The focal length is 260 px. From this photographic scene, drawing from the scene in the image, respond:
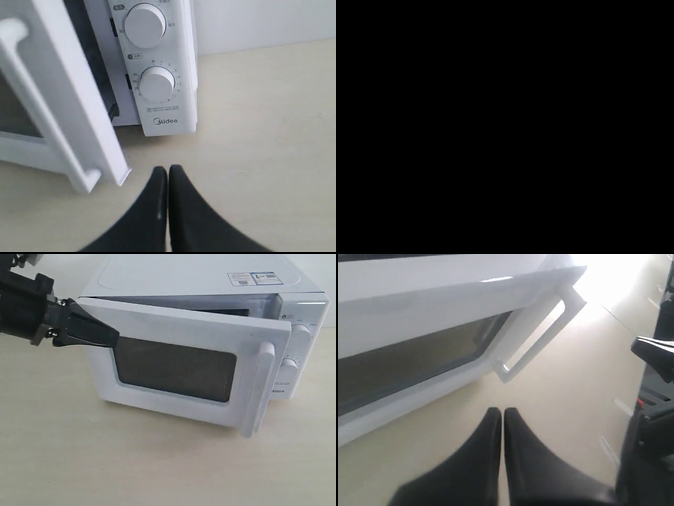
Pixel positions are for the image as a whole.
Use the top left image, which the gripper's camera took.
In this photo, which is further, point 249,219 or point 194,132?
point 194,132

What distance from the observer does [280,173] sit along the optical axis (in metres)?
0.33

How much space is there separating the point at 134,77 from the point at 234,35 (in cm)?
37.1

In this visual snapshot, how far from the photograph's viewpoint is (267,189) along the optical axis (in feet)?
1.02

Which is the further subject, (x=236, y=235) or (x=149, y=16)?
(x=149, y=16)

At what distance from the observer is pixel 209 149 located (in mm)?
385

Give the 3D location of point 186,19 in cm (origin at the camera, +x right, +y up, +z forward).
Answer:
(2.2, 10.9, 29.7)

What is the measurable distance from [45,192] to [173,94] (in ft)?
0.74

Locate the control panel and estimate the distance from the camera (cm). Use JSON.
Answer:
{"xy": [175, 58], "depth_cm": 31.6}

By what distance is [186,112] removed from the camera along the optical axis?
368mm

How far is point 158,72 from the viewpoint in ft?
1.05

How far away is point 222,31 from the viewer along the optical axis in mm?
611

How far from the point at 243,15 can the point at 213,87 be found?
0.629 ft

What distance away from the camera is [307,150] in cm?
35.3

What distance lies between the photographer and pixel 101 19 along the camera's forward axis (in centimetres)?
30.6

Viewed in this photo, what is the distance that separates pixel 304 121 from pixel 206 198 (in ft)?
0.68

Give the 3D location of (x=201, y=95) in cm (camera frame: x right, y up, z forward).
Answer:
(6.9, 3.9, 51.4)

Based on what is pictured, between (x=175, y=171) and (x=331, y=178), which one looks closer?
(x=175, y=171)
